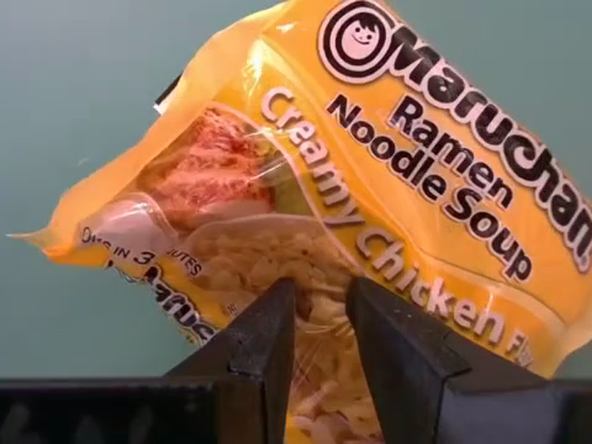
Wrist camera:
The distance between the lens and the yellow packet at x=386, y=185 is 0.095 m.
The camera's distance to the surface at x=445, y=215 comes out to 0.095 m.
The estimated depth of the surface at x=179, y=207 from the camera is 0.092 m.
From the lens, the surface at x=484, y=131 is about 0.096 m away.
From where the picture was taken, the surface at x=138, y=128 is about 0.151 m away.
